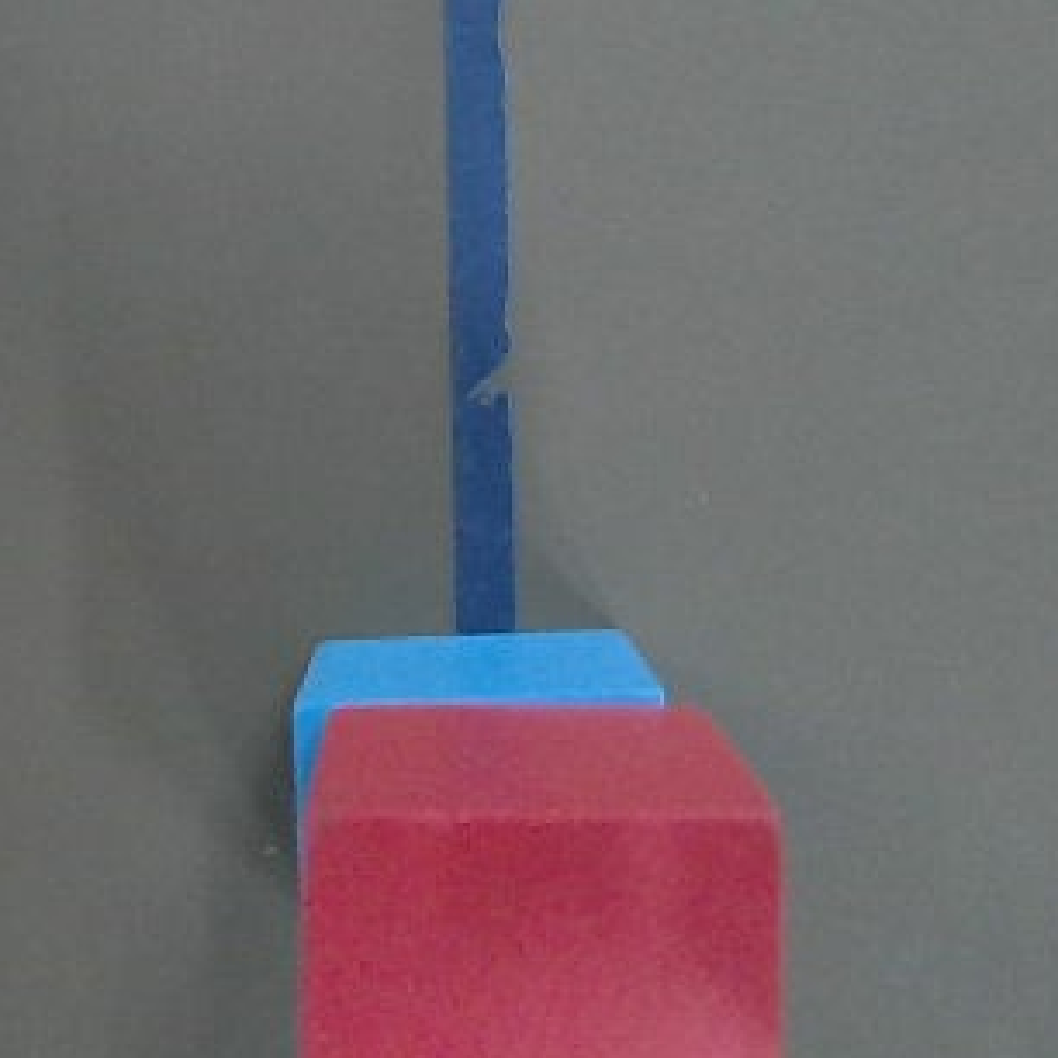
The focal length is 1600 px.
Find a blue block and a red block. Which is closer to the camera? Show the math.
Blue block: pixel (485, 669), depth ≈ 23.2 cm
Red block: pixel (541, 883), depth ≈ 16.8 cm
Depths: 16.8 < 23.2
Answer: red block
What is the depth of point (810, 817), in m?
0.261
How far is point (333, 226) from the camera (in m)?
0.262
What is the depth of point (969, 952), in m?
0.261
